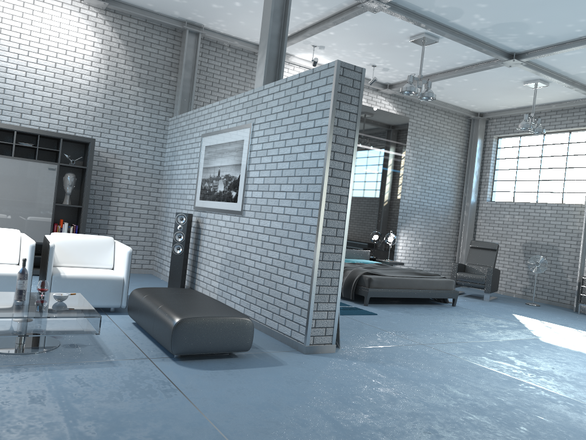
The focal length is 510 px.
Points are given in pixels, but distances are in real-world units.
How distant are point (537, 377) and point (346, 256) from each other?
557cm

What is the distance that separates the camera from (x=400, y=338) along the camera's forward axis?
532cm

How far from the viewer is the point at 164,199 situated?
26.0ft

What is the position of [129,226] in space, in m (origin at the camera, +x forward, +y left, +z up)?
(7.88, 2.54, -0.10)

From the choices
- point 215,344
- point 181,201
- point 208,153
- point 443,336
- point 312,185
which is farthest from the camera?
point 181,201

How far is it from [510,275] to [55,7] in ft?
32.0

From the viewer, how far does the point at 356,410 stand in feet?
10.2

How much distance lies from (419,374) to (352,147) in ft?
6.44

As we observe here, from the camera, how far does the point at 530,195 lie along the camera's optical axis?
35.5 feet

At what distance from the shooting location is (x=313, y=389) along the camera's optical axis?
3406mm

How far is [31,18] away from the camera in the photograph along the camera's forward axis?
7018 mm

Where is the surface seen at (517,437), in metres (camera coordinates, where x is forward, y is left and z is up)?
(2.96, -1.31, -1.27)

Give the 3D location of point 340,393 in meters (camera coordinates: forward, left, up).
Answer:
(3.40, -0.32, -1.16)

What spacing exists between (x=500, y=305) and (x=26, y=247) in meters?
7.61

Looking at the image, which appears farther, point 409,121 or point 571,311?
point 409,121

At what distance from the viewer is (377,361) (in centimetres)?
432

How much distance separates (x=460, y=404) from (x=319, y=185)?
6.58ft

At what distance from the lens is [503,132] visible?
11326mm

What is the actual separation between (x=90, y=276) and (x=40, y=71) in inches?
149

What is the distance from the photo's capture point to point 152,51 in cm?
791

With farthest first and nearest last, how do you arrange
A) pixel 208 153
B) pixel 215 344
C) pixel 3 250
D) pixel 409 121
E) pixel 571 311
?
pixel 409 121, pixel 571 311, pixel 208 153, pixel 3 250, pixel 215 344

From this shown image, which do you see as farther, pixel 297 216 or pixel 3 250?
pixel 3 250

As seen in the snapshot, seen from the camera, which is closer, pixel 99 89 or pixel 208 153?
pixel 208 153
